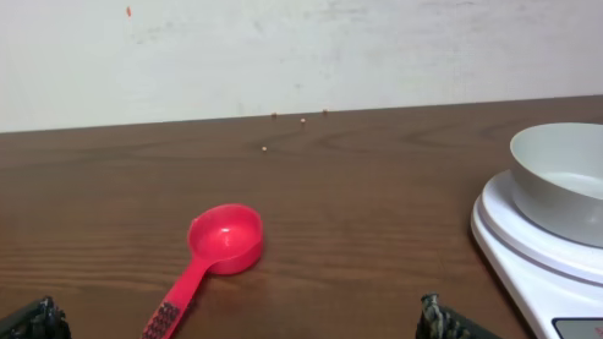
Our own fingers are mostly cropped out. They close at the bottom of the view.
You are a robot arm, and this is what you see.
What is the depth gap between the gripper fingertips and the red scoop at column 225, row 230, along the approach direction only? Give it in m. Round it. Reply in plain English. Along the gripper's pointing direction, the red scoop at column 225, row 230 lies ahead of the fingertips by 0.24 m.
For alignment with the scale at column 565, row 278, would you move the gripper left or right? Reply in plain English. Aligning the TCP with the scale at column 565, row 278 requires a shift to the right.
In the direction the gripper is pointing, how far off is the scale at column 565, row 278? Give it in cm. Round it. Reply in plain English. For the fingertips to be even with the scale at column 565, row 278, the arm must advance 14 cm.
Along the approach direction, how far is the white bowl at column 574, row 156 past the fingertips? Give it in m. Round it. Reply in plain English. Ignoring sideways offset, the white bowl at column 574, row 156 is ahead of the fingertips along the approach axis by 0.24 m.
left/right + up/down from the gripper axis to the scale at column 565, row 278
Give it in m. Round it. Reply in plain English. To center the scale at column 565, row 278 on the tool axis, the gripper moves 0.22 m right and 0.10 m down.
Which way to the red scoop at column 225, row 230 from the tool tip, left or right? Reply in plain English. Horizontally, the red scoop at column 225, row 230 is offset from the gripper to the left.
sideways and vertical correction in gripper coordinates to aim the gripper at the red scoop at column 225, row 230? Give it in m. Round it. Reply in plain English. The in-plane displacement from the gripper axis to the red scoop at column 225, row 230 amounts to 0.02 m left and 0.12 m down.
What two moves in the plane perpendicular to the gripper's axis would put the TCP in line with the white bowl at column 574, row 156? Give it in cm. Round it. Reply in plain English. The in-plane displacement from the gripper axis to the white bowl at column 574, row 156 amounts to 28 cm right and 5 cm down.
